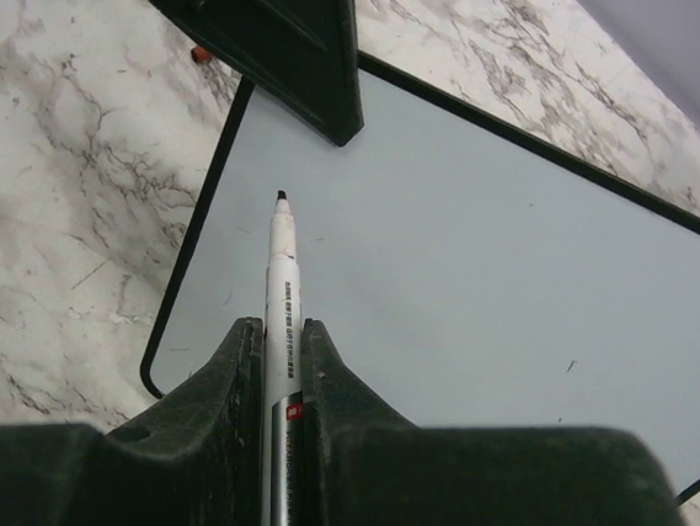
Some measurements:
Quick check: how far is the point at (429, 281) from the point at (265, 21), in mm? 130 millimetres
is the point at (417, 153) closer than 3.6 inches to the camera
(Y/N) N
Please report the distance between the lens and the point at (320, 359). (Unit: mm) 108 millimetres
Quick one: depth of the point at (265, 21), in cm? 18.2 centimetres
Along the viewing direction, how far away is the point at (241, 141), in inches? 8.6 inches
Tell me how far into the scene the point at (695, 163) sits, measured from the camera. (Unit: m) 0.564 metres
